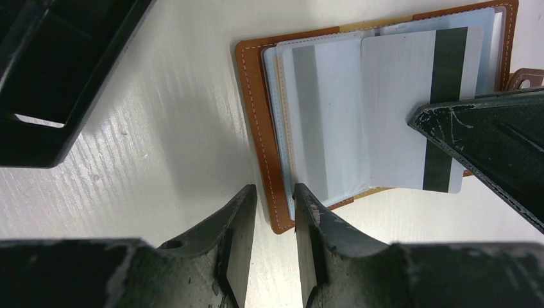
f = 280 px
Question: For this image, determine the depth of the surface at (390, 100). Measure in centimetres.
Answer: 14.3 centimetres

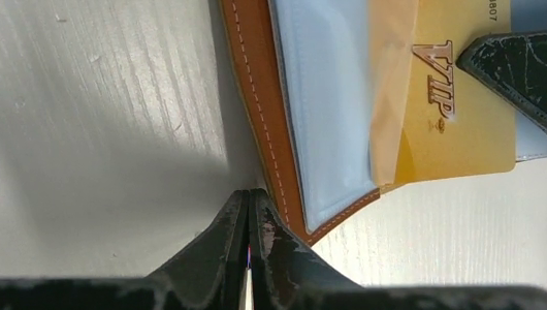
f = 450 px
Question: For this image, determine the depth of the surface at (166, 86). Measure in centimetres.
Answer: 11.8 centimetres

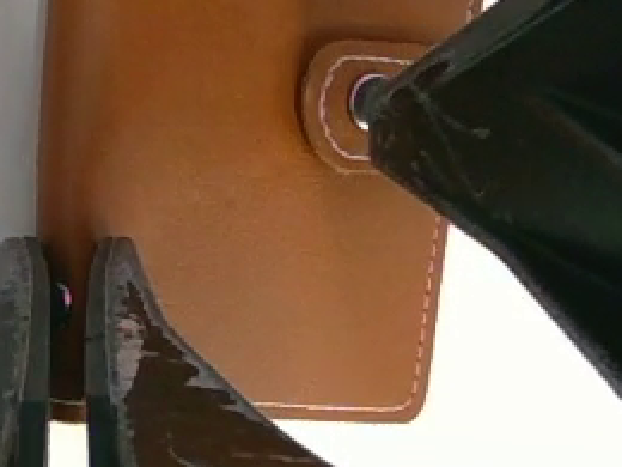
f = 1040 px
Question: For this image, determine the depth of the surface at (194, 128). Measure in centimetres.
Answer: 15.6 centimetres

